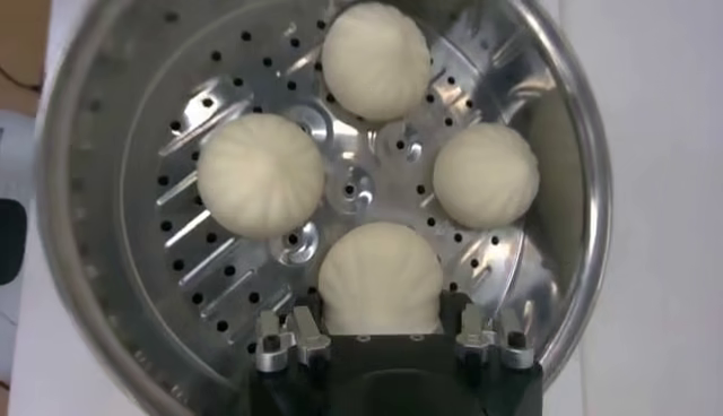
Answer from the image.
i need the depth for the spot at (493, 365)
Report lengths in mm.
Estimated at 148 millimeters.
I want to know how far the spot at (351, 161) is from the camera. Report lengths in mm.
263 millimeters from the camera.
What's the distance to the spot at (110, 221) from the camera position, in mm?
That's 200 millimeters.
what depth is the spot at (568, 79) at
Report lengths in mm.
It's roughly 227 millimeters from the lens.
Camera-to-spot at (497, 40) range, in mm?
Approximately 252 millimeters.
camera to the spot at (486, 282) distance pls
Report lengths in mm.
The spot at (486, 282) sits about 276 millimeters away.
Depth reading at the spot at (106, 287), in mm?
I'd estimate 180 millimeters.
